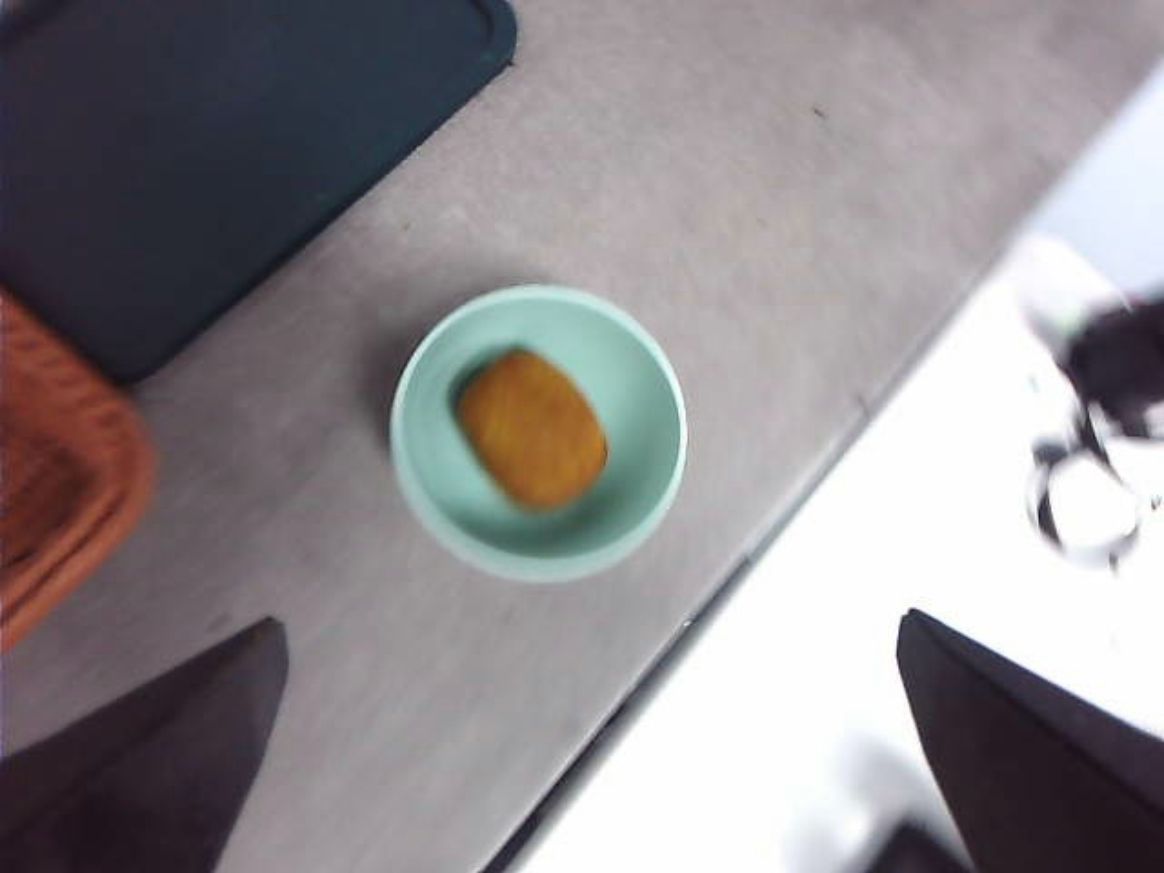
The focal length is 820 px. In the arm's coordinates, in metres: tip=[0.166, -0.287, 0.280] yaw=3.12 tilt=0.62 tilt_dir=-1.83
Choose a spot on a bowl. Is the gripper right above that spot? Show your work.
Bowl: at (601, 346)
Where the gripper would land: (505, 641)
Offset right in the image ≈ 0.037 m
Offset up in the image ≈ 0.126 m
Image right, in the arm's axes = (cos(yaw), sin(yaw)) = (cos(3.12), sin(3.12)) = (-1.000, 0.022)
Image up, in the arm's axes = (-sin(yaw), cos(yaw)) = (-0.022, -1.000)
Move = offset right × image right + offset up × image up = 0.037 × (-1.000, 0.022) + 0.126 × (-0.022, -1.000) = (-0.040, -0.125) m
New position = tip + move = (0.166, -0.287) + (-0.040, -0.125) = (0.126, -0.412) m
Length of the move = √((-0.040)² + (-0.125)²) = 0.131 m
Lined up (within 0.02 m)? 0.131 ≥ 0.02, so no
